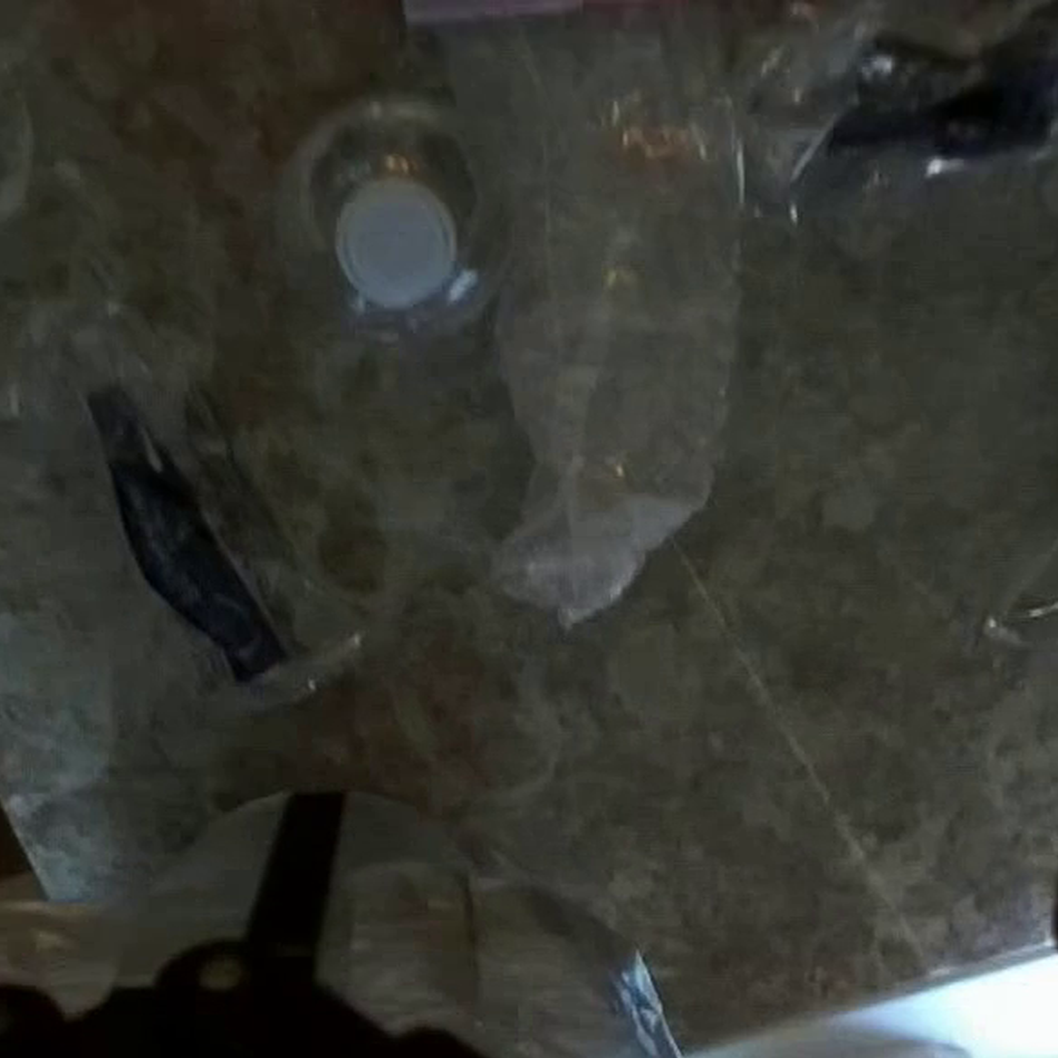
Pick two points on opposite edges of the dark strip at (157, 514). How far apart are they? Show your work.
True size ≈ 11.8 cm
Edge pixels: (89, 403), (260, 683)
Size in the image = √((260 − 89)² + (683 − 403)²) = 328 px
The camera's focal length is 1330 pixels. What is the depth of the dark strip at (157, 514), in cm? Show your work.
Depth = focal length × true size ÷ size in the image = 1330 × 11.8 ÷ 328 = 47.8 cm
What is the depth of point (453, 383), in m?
0.518
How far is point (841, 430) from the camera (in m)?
0.531
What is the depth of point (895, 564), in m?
0.557
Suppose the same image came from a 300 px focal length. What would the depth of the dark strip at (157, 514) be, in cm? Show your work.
Depth = focal length × true size ÷ size in the image = 300 × 11.8 ÷ 328 = 10.8 cm
